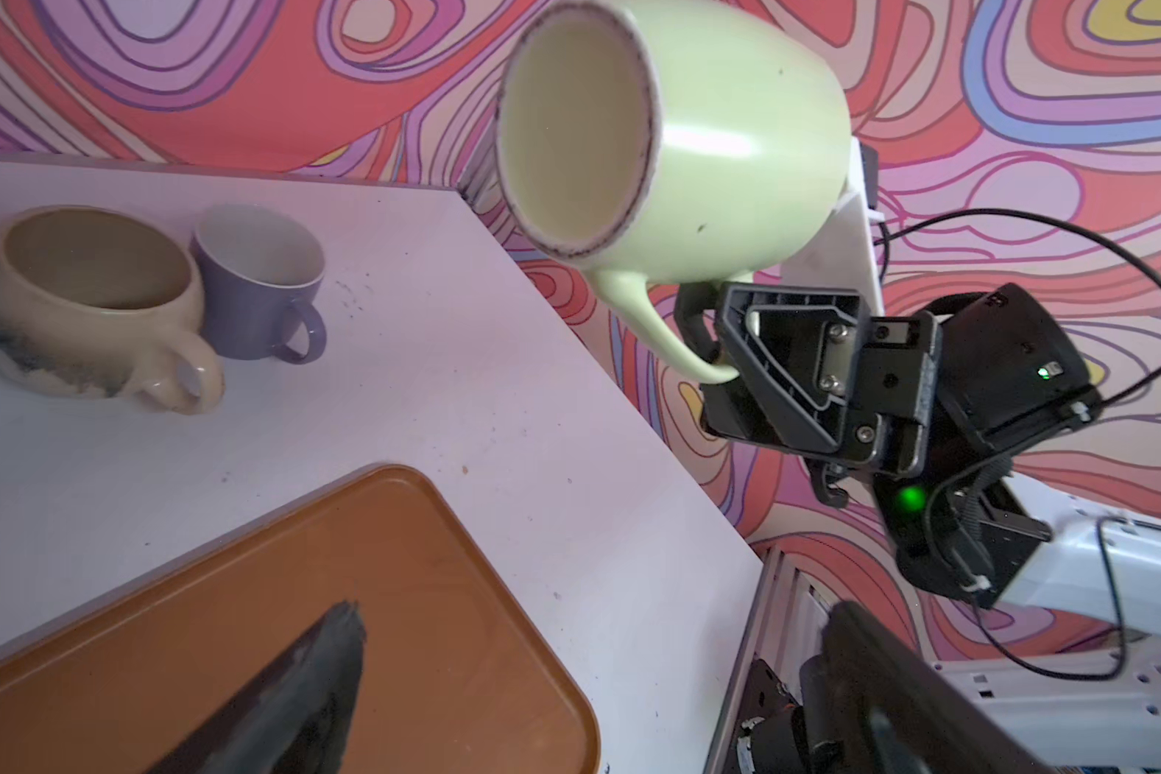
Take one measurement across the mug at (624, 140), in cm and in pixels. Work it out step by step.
Physical size ≈ 10.7 cm
Edge pixels: (506, 72), (804, 244)
Apparent size = sqrt((804 - 506)^2 + (244 - 72)^2) = 344 px
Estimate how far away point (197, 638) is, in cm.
27.4
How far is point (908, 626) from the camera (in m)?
0.658
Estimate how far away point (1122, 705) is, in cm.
33.3
